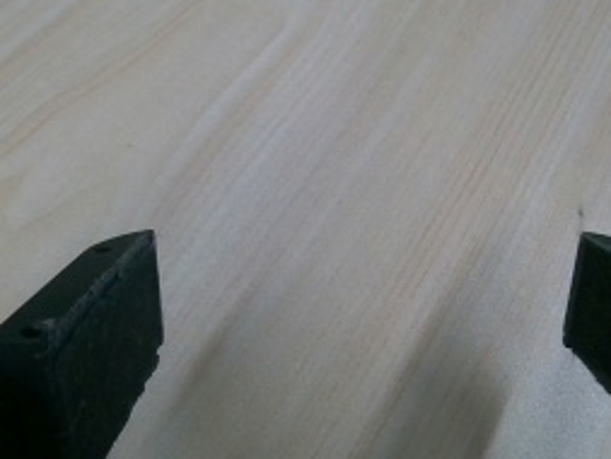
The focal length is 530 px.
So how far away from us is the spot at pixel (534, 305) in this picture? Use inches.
Approximately 4.9 in.

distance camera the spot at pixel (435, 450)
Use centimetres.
About 11.2 cm from the camera.

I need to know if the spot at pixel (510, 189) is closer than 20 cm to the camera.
yep

